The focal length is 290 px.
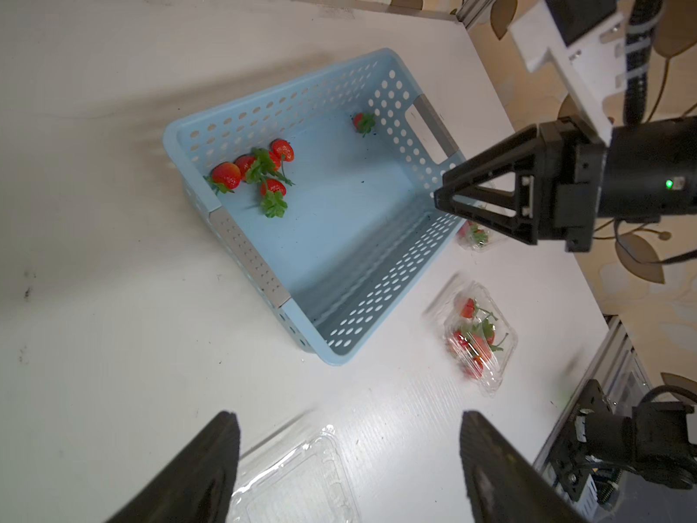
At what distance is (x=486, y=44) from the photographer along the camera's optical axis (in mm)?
663

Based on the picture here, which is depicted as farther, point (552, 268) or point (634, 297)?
point (634, 297)

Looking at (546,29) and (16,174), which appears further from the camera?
(16,174)

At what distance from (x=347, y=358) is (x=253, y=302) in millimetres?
112

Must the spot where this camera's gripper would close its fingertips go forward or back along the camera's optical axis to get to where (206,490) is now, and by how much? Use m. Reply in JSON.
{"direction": "back", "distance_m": 0.020}

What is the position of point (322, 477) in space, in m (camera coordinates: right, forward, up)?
(-0.024, 0.273, -0.188)

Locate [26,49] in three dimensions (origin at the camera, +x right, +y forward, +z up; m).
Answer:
(-0.272, 0.245, 0.167)

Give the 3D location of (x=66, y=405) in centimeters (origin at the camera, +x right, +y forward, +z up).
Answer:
(-19.9, 20.6, -9.5)

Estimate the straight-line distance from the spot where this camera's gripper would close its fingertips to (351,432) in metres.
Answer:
0.229

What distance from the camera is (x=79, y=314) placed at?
0.724ft

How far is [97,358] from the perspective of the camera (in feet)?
0.720

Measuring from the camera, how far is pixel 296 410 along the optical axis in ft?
0.907

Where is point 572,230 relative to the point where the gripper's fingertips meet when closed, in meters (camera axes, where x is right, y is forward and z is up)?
(0.154, 0.105, 0.070)

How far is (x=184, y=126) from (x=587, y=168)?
0.273m

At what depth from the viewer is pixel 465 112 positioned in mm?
547

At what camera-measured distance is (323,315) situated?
12.27 inches

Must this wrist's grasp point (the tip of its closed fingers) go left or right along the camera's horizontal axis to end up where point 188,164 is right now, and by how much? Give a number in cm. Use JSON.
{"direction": "left", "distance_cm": 11.3}

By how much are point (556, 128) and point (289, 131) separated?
0.842 feet

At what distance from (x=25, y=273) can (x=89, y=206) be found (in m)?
0.061

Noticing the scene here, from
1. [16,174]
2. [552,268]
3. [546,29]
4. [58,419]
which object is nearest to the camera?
[546,29]

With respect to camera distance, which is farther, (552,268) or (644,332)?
(644,332)

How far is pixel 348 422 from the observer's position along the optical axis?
0.297m

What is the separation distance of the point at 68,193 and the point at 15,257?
5.6cm

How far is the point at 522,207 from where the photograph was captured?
0.226m

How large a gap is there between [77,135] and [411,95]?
34.1 centimetres

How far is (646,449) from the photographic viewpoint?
370 mm

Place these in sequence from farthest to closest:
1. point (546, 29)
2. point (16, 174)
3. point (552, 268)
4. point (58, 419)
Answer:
point (552, 268) → point (16, 174) → point (58, 419) → point (546, 29)
